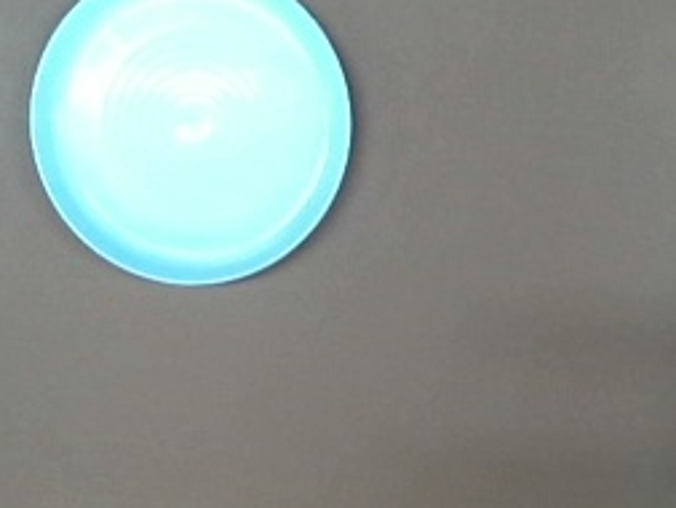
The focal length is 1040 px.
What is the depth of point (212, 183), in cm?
61.1
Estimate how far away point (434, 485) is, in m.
0.644
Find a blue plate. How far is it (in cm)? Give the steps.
Location: (191, 124)
Edges: (76, 6), (306, 237)
Size in pixels = √((306 - 76)² + (237 - 6)²) = 326 px
Physical size ≈ 18.4 cm
Depth = focal length × physical size / size in pixels = 1040 × 18.4 / 326 = 58.7 cm
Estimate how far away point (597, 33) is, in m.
0.604
